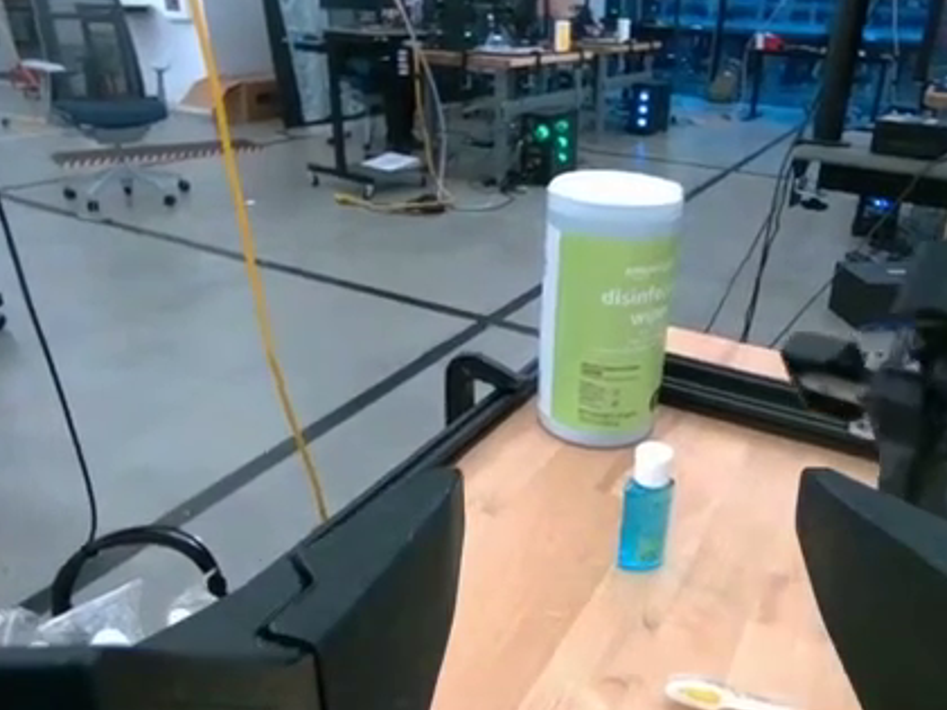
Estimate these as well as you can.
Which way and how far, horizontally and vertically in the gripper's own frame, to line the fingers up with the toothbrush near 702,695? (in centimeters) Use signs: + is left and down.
(-7, 25)
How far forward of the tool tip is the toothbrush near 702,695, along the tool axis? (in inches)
9
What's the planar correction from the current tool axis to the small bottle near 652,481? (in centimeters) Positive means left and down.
(-5, 17)
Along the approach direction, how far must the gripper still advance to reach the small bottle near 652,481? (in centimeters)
31
